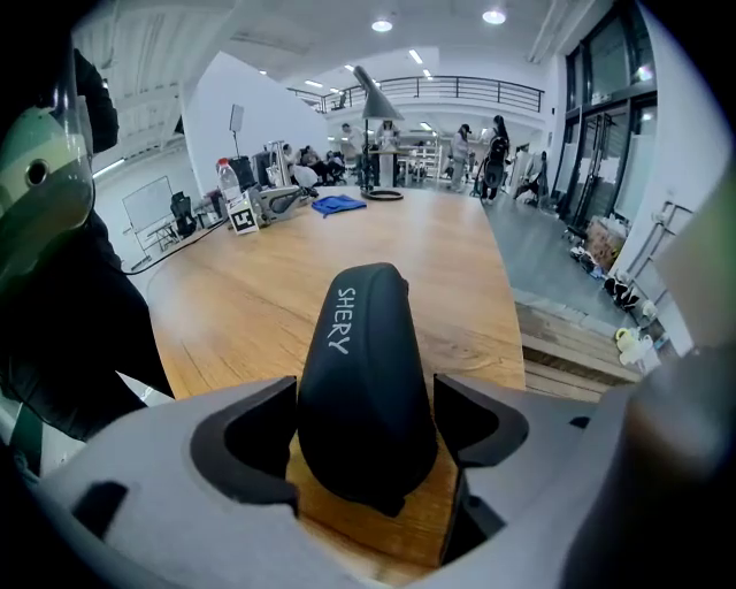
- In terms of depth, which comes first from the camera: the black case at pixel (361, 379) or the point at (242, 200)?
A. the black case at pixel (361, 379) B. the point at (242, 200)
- A
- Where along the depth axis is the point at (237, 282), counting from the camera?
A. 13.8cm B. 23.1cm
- B
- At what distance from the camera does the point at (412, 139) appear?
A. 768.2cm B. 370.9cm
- B
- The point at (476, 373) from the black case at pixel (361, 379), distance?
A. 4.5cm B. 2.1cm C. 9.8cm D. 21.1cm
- C
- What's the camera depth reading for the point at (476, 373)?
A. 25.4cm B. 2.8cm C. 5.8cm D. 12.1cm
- D
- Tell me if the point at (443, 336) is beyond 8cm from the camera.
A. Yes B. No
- A
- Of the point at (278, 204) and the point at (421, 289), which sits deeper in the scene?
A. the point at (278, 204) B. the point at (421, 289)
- A
